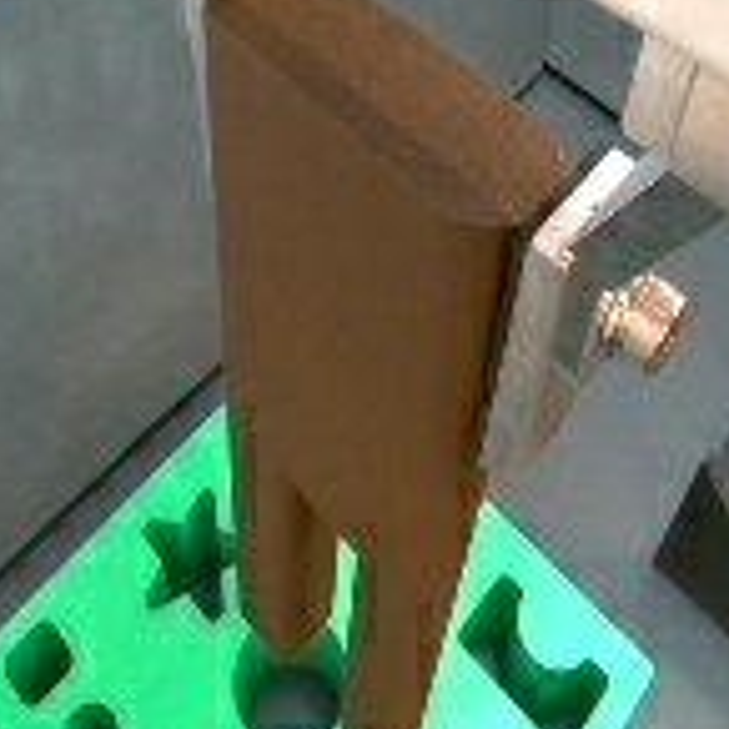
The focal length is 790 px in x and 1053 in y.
<question>What is the direct line distance between the surface at (17, 319) and the surface at (67, 460)?</question>
<answer>~2.6 inches</answer>
<question>Which is further off, the board @ (138, 681) or the surface at (153, 460)?</question>
<answer>the surface at (153, 460)</answer>
<question>Give the depth of the surface at (671, 82) relative to the camera.</question>
<answer>~3.9 inches</answer>
<question>How far is the surface at (17, 319) from where the picture was taken?</question>
<answer>~16.8 inches</answer>
